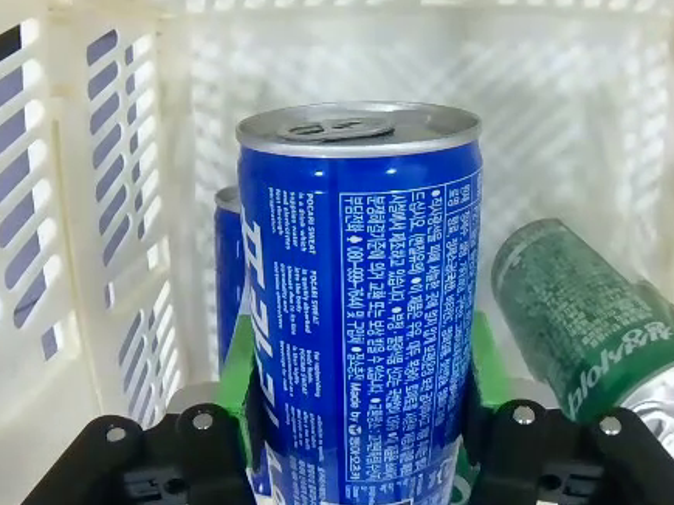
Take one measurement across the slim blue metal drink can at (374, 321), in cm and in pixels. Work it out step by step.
True size ≈ 4.6 cm
Edge pixels: (251, 321), (471, 321)
Size in the image = 471 − 251 = 220 px
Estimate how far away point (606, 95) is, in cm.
22.0
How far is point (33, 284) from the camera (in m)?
0.139
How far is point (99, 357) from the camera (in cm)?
17.2
